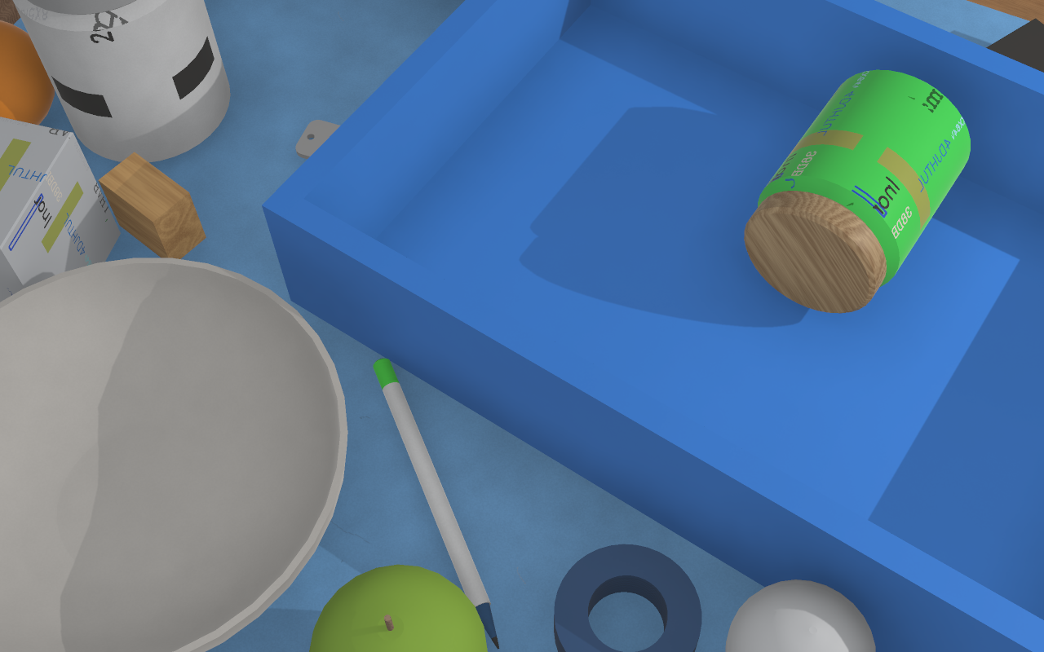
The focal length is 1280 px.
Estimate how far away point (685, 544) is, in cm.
54.7
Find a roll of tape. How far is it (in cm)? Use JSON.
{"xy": [626, 577], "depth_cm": 52.1}
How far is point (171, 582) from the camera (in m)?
0.536
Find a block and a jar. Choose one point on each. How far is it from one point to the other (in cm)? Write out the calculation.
Block: at (152, 208), depth ≈ 60.3 cm
Jar: at (857, 191), depth ≈ 55.5 cm
Gap across the image ≈ 32.1 cm
Depth gap = 60.3 - 55.5 = 4.8 cm
Distance = sqrt(gap across the image^2 + depth gap^2) = sqrt(32.1^2 + 4.8^2) = 32.5 cm
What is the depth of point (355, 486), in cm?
56.4
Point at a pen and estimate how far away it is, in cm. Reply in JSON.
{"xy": [435, 495], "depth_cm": 55.2}
